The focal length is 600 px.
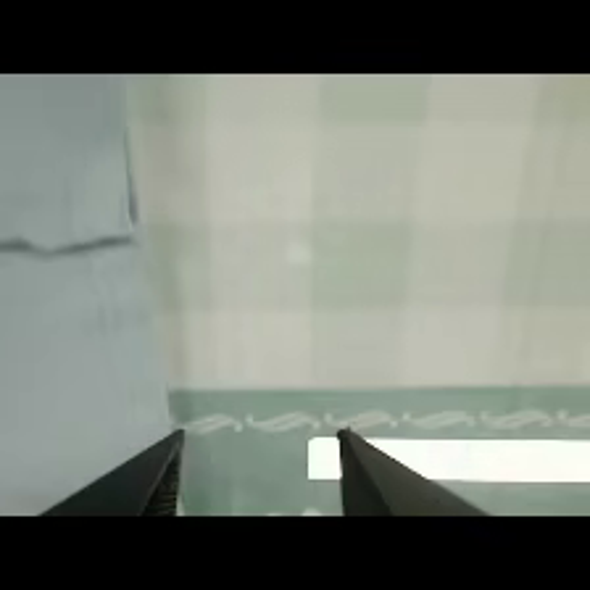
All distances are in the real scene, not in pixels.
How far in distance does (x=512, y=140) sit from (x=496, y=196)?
2.3 centimetres

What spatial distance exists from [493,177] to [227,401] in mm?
155

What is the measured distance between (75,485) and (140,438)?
4.3 centimetres

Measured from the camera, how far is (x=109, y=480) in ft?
0.496

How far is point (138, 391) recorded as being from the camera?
0.283m

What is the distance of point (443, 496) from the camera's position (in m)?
0.142

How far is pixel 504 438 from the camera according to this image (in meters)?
0.313

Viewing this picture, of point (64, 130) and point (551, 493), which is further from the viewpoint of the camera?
point (551, 493)

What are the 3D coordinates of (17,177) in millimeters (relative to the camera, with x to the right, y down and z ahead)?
(-94, -59, 237)

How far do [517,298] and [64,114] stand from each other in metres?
0.211

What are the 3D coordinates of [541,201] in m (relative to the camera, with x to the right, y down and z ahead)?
(0.123, -0.055, 0.261)

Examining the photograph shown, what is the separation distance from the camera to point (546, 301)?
28.1cm

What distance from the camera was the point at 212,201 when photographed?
9.79 inches

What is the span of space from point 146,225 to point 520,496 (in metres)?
0.246

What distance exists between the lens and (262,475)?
0.310 meters

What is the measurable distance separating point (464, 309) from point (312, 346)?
7.3 centimetres

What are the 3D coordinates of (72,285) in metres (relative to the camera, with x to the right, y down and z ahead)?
(-0.078, -0.018, 0.258)

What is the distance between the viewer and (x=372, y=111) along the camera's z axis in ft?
0.788

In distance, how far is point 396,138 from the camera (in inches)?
9.65
